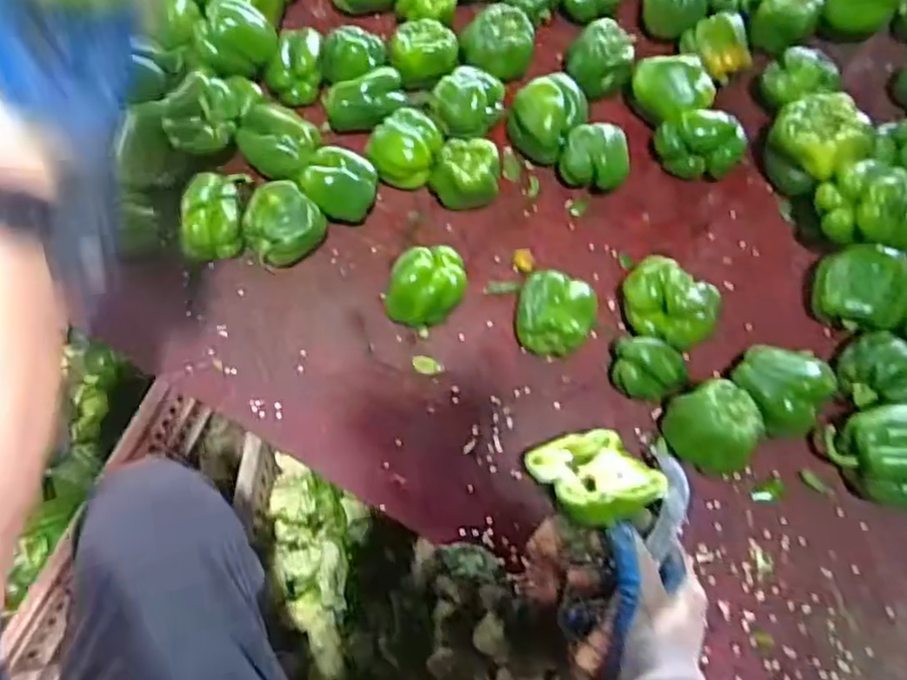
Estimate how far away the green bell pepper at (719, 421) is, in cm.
60.9
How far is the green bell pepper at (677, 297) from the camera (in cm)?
66.6
